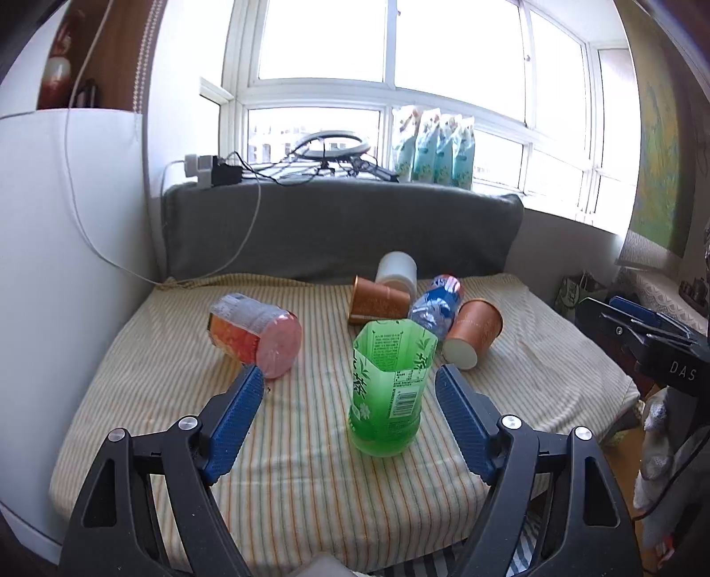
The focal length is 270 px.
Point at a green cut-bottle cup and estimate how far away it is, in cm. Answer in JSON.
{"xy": [387, 386], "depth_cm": 17.2}
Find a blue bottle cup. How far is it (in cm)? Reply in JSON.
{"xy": [432, 308], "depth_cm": 34.8}
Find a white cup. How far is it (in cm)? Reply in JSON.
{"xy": [396, 270], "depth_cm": 43.4}
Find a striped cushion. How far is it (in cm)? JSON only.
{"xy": [310, 444], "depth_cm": 22.9}
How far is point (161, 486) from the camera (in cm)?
15.6
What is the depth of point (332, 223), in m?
0.524
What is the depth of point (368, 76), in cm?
98.4
